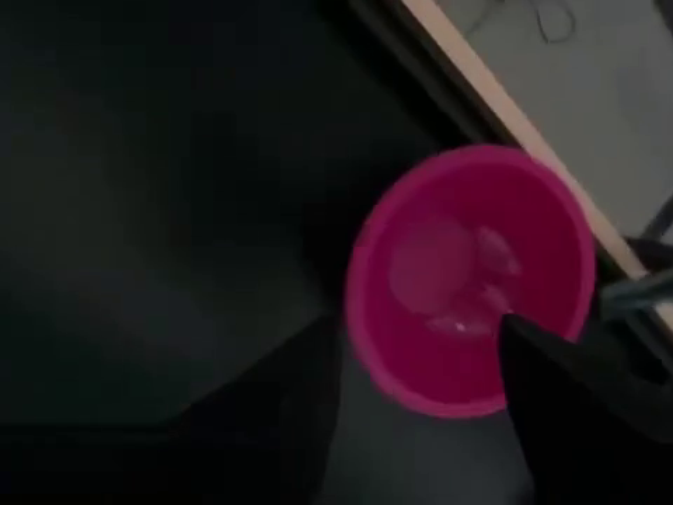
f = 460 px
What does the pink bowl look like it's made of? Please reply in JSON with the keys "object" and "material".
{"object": "pink bowl", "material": "plastic"}

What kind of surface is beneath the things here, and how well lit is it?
It's a dark, plain surface in very dim light.

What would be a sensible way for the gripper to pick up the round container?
Pinch it gently by the rim and keep it level as it lifts.

Compute the depth of the point at column 379, row 421 in camera coordinates.
I'd estimate 24.3 cm.

